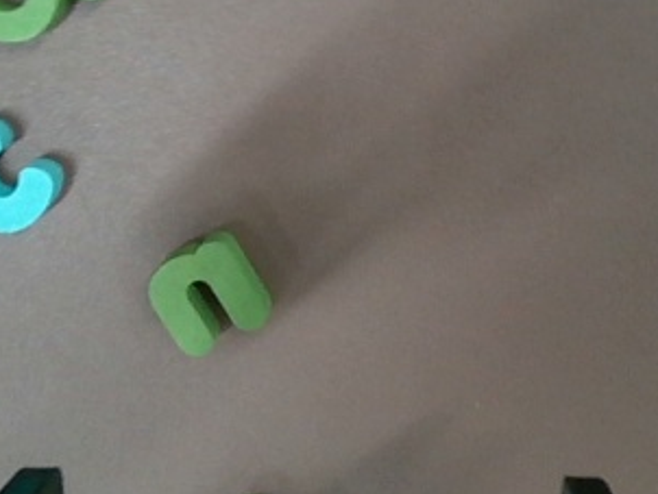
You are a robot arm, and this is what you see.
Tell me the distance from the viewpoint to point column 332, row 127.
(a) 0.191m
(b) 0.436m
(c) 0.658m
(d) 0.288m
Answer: a
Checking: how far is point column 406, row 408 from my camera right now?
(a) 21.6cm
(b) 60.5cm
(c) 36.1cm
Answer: a
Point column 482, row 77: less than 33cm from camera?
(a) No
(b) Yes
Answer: b
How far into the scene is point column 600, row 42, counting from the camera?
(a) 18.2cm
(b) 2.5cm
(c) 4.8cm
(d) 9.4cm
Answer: a
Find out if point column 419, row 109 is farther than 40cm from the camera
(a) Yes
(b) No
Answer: b
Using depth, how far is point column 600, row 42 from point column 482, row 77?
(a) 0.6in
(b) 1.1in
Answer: b
